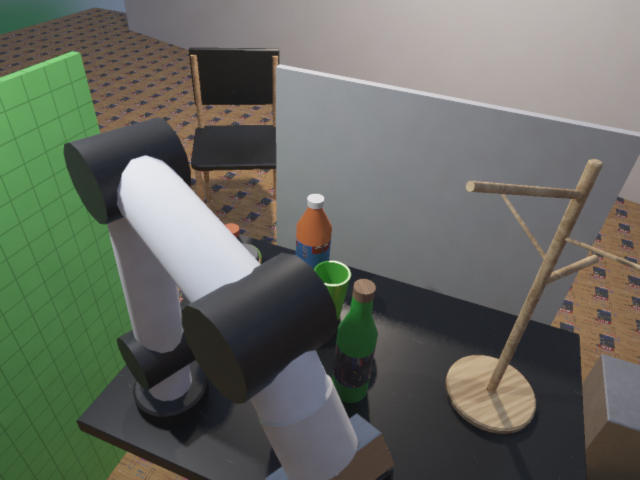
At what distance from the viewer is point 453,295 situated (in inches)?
49.59

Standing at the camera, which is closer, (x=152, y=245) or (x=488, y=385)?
(x=152, y=245)

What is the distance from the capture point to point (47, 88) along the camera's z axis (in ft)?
3.092

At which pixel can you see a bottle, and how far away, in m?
(314,233), 0.874 m

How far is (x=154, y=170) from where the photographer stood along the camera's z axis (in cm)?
45.3

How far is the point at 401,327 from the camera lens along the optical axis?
2.987 ft

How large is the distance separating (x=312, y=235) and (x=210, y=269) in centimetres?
49.6

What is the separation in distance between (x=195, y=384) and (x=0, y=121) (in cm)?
59.4

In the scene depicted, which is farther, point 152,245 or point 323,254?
point 323,254

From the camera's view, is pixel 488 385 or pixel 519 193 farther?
pixel 488 385

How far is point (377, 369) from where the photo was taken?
2.730 ft

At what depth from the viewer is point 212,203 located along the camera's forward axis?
274.3 centimetres

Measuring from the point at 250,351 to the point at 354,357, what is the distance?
15.55 inches

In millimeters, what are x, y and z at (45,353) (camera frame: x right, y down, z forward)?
(-642, 265, 1127)

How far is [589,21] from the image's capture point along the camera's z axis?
269.2 cm

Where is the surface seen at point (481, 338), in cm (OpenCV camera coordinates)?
(30.1, 18.4, 89.9)

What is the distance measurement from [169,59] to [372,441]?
4.794 m

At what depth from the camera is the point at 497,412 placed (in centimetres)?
76.3
